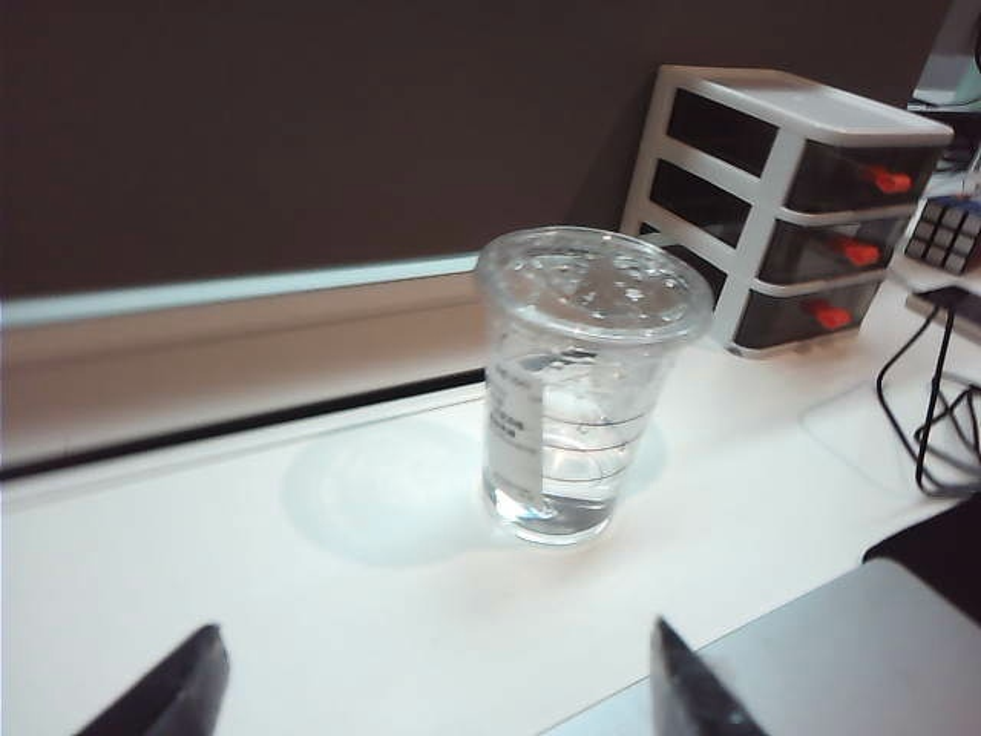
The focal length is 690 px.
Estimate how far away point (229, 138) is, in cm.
40.0
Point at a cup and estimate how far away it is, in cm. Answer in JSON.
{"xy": [593, 310], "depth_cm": 25.2}
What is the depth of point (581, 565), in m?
0.309
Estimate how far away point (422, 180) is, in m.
0.474
